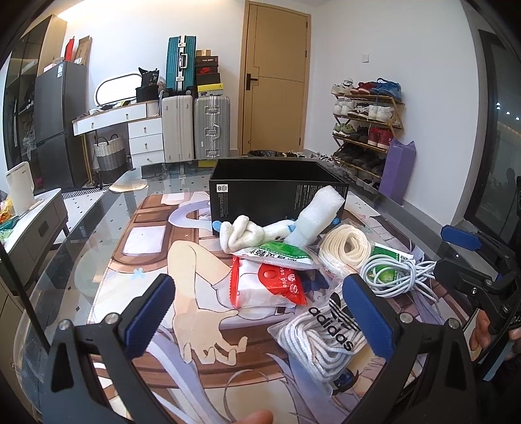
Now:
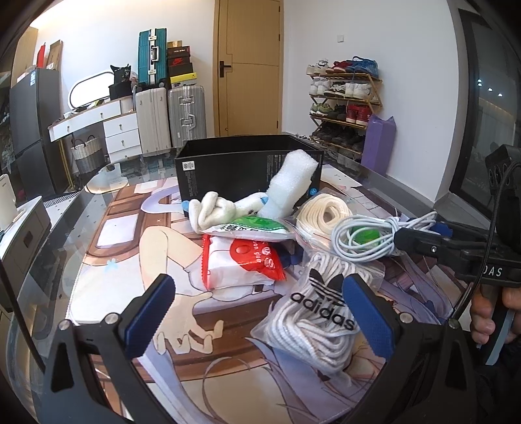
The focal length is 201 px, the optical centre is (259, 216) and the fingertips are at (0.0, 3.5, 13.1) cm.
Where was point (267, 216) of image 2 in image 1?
[293, 243]
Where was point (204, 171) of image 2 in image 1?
[237, 194]
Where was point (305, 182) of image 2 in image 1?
[331, 217]
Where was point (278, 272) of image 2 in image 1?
[300, 297]
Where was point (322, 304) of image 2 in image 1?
[332, 322]
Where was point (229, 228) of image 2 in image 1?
[258, 252]
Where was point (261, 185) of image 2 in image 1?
[288, 212]
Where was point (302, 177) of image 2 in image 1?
[329, 213]
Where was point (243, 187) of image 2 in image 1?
[271, 212]
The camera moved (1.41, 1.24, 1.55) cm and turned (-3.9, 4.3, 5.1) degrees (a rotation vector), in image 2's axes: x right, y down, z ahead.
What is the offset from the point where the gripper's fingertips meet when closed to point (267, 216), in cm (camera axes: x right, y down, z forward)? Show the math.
In image 1: (293, 243)
Lens distortion: small
Corrected for the turn = (293, 243) rotated by (3.9, -4.3, -5.1) degrees = (279, 227)
Disparity in x = 279 - 267 = 12 px
Pixels from centre = 279 - 259 = 20 px
Depth = (focal length * move right - pixels from centre * move ahead) / disparity = (201 * 1.41 - 20 * 1.55) / 12 = (283.41 - 31) / 12 = 252.41 / 12 = 21.0 cm
Right of the camera = (x - centre x) * depth / focal length = (267 - 259) * 21.0 / 201 = 0.8 cm
Down from the camera = (y - centre y) * depth / focal length = (216 - 216) * 21.0 / 201 = 0.0 cm
From the fingertips = (right, down, depth) - fingertips = (0.8, 0.0, 21.0) - (0.0, 3.5, 13.1) = (0.8, -3.5, 7.9) cm
Between the fingers? no
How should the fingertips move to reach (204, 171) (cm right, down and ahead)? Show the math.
In image 1: (237, 194)
Lens distortion: too large to triangulate
Estimated depth: about 21.0 cm
Right of the camera: about -6.0 cm
Down from the camera: about -5.0 cm
From the fingertips = (right, down, depth) - fingertips = (-6.0, -5.0, 21.0) - (0.0, 3.5, 13.1) = (-6.0, -8.5, 7.9) cm
Between the fingers? no
